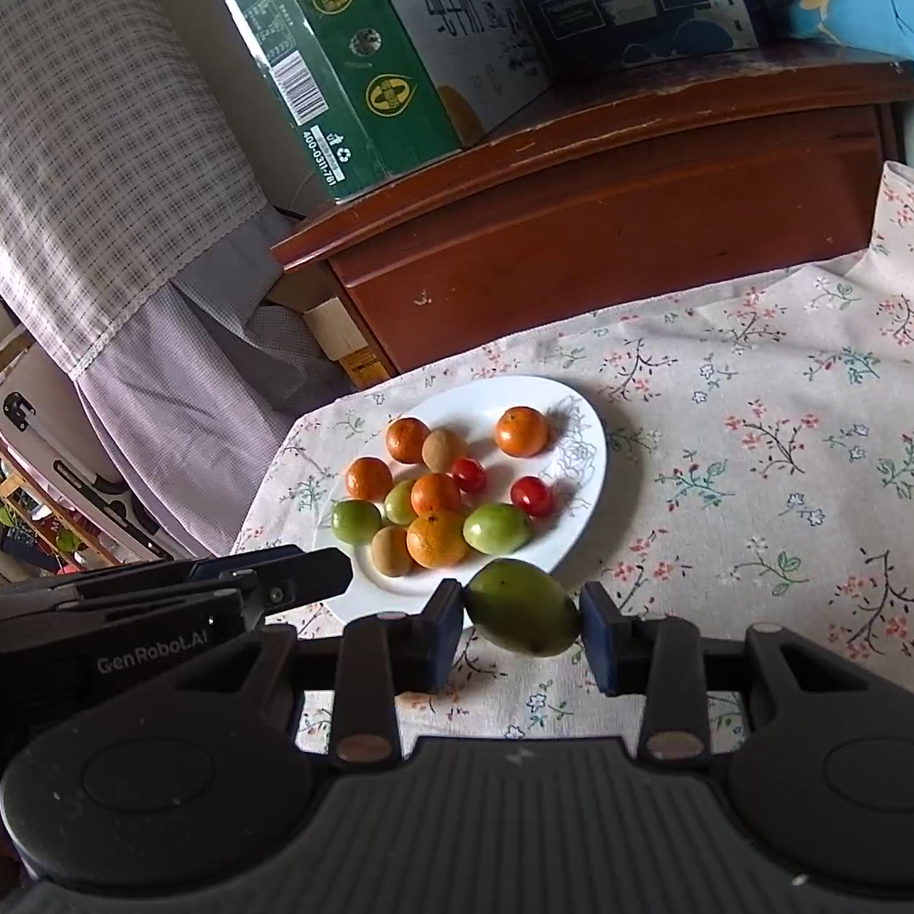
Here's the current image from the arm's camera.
Any idea how wide the green fruit is?
Answer:
about 3.3 centimetres
Camera distance of the plate?
Answer:
about 28.4 centimetres
